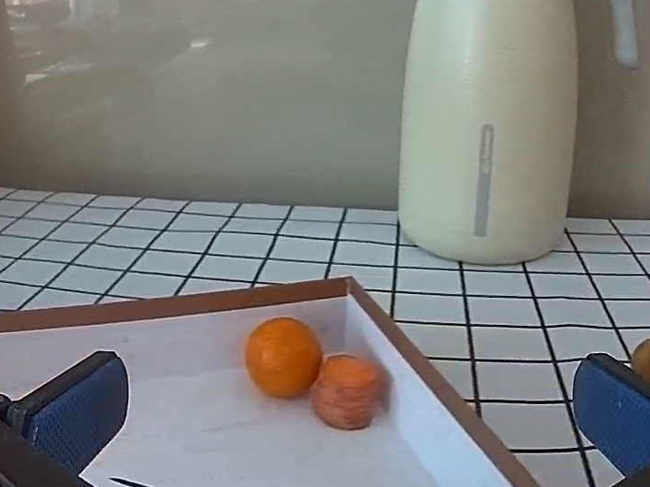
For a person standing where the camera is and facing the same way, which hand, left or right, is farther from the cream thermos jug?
left
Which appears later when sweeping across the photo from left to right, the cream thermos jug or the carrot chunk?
the cream thermos jug
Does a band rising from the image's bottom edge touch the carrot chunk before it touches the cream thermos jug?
yes
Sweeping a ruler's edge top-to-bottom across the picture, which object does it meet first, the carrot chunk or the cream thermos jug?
the cream thermos jug
